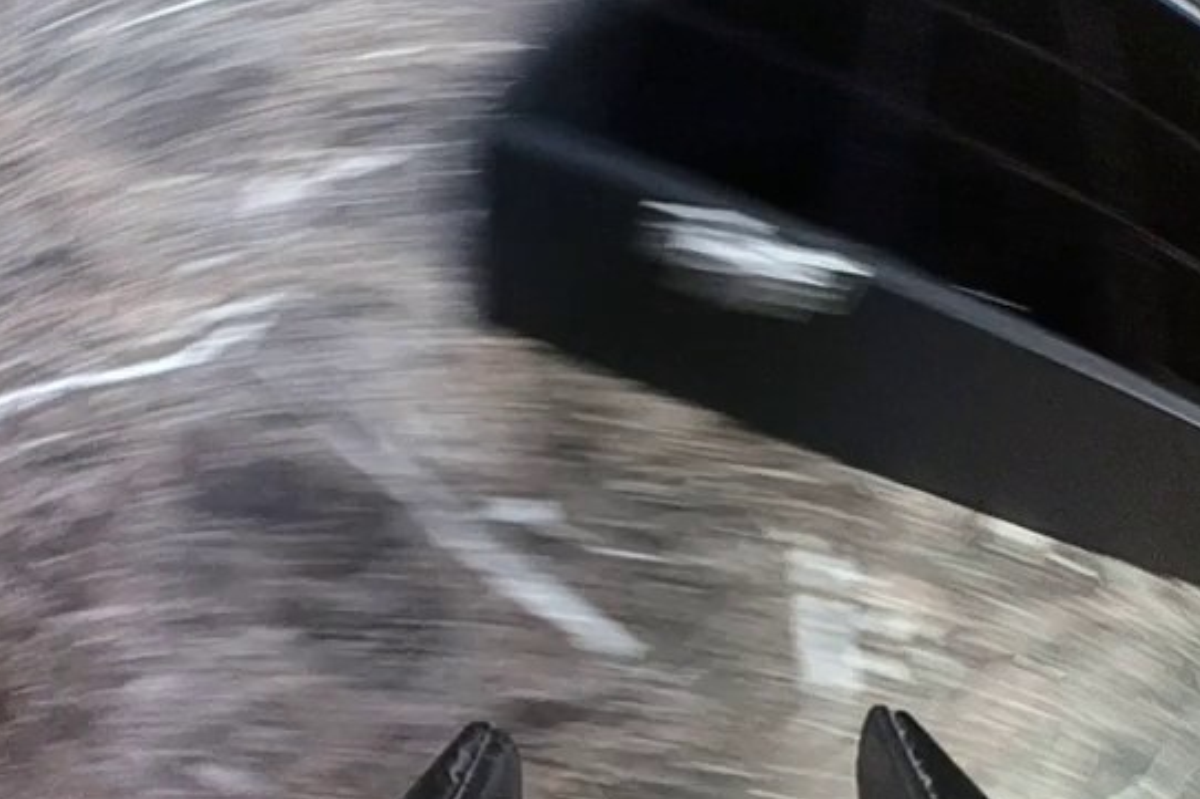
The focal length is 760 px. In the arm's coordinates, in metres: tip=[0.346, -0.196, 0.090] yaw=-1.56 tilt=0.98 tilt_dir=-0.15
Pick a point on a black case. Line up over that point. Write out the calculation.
Black case: pixel (904, 167)
Where the gripper would land: (607, 757)
Gap right in the picture: about 0.077 m
Gap up in the picture: about 0.152 m
Picture right, in the arm's axes = (cos(yaw), sin(yaw)) = (cos(-1.56), sin(-1.56)) = (0.011, -1.000)
Picture up, in the arm's axes = (-sin(yaw), cos(yaw)) = (1.000, 0.011)
Move = gap right * picture right + gap up * picture up = 0.077 * (0.011, -1.000) + 0.152 * (1.000, 0.011) = (0.153, -0.075) m
New position = tip + move = (0.346, -0.196) + (0.153, -0.075) = (0.499, -0.271) m
Length of the move = sqrt(0.153^2 + (-0.075)^2) = 0.170 m
Lined up before the move (within 0.02 m)? 0.170 >= 0.02, so no
